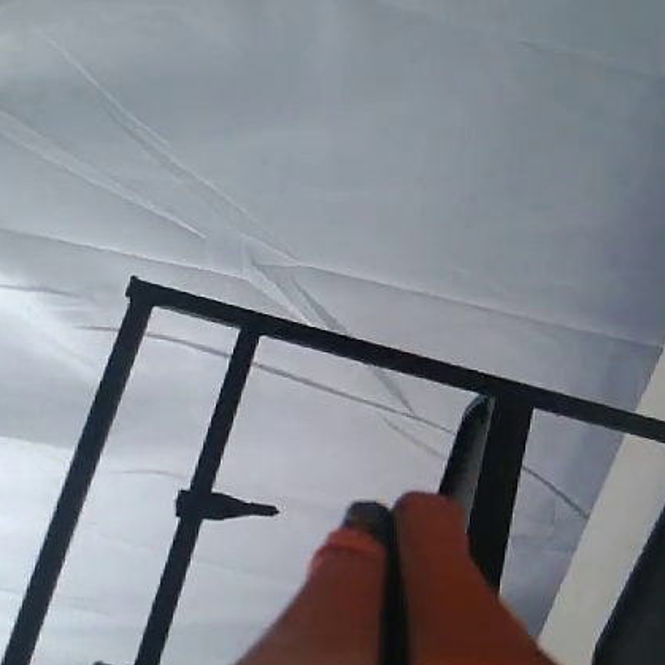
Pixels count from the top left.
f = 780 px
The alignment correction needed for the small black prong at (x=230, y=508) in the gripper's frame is 8 cm left and 14 cm down.
